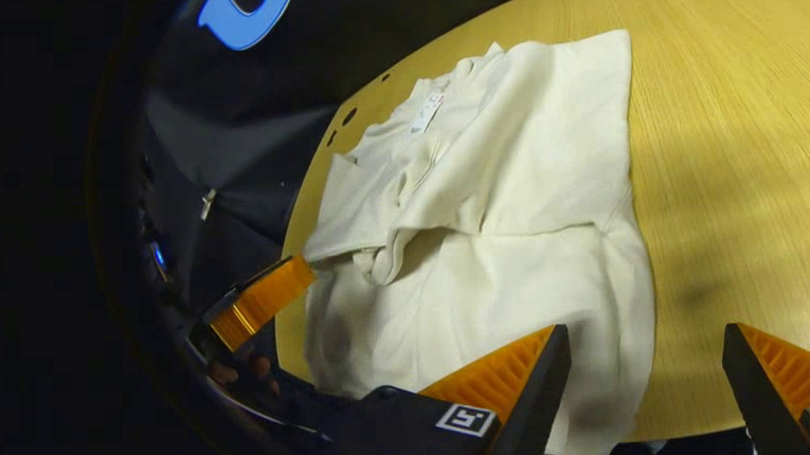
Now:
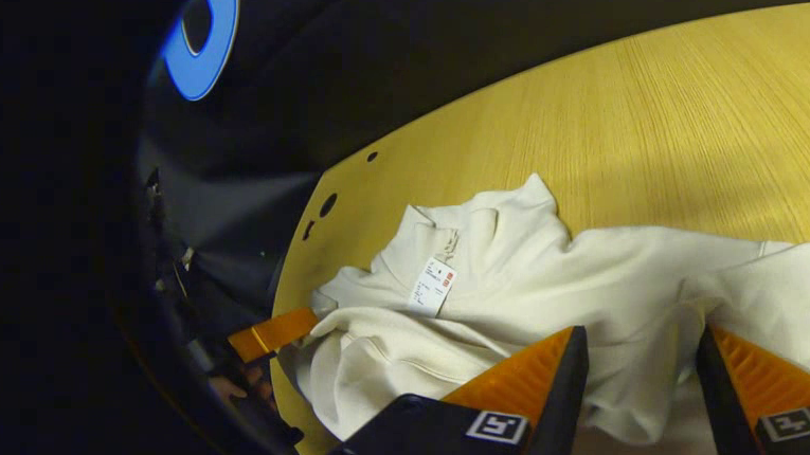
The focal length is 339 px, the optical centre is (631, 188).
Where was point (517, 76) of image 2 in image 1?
[492, 11]
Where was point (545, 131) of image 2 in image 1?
[507, 32]
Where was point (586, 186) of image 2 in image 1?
hidden
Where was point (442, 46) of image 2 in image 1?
out of view
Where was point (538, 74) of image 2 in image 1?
[506, 7]
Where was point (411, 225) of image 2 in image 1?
[422, 88]
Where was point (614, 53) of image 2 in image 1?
out of view
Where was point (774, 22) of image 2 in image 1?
out of view
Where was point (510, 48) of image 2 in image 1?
out of view
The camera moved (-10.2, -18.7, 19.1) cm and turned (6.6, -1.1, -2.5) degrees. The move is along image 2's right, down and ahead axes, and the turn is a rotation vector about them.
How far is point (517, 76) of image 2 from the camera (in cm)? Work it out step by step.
Same point in image 1: (492, 11)
Lens distortion: too large to triangulate
Depth: about 45.6 cm
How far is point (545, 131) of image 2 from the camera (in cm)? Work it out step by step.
Same point in image 1: (507, 32)
Lens distortion: too large to triangulate
Depth: about 34.5 cm
